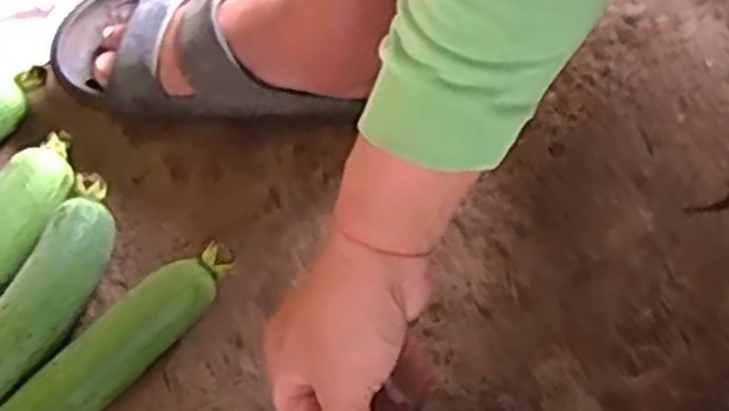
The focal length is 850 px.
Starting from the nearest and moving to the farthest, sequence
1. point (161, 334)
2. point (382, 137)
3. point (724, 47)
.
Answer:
1. point (382, 137)
2. point (161, 334)
3. point (724, 47)

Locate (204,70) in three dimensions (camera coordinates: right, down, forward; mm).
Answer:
(-107, -91, 584)

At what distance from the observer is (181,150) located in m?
0.62

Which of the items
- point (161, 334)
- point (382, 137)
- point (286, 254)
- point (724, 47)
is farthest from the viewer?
point (724, 47)

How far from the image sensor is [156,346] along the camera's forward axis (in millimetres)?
538

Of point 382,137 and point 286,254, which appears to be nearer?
point 382,137

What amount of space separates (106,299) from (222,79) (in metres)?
0.17

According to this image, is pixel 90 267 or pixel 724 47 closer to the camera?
pixel 90 267

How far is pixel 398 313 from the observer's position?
1.426 feet

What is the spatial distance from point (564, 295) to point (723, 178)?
0.15m

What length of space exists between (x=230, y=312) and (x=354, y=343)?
0.17 metres

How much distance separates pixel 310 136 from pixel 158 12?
136 mm

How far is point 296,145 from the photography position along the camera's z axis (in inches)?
24.76

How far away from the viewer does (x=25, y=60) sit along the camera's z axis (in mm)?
670

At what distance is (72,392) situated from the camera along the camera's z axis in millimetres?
519

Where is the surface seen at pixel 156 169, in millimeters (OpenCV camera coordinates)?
(-150, -26, 625)

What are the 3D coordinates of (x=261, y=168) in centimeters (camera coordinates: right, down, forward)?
(-7.5, -2.7, 62.5)

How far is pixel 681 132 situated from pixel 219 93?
34.5 centimetres

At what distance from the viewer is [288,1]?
1.862ft

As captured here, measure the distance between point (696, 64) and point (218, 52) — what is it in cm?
36.9

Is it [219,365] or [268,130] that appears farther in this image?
[268,130]

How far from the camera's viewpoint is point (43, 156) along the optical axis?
58.8 centimetres

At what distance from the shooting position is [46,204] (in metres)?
0.57
